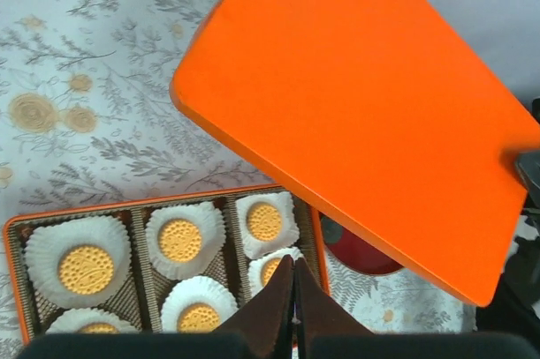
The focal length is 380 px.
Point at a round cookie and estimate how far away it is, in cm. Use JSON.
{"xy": [87, 266], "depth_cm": 37.4}
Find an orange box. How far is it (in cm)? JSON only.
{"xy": [136, 300], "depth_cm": 40.4}
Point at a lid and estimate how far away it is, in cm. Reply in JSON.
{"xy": [342, 90], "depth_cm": 26.2}
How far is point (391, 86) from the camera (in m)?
0.284
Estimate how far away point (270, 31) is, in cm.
24.1
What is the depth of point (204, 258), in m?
0.449
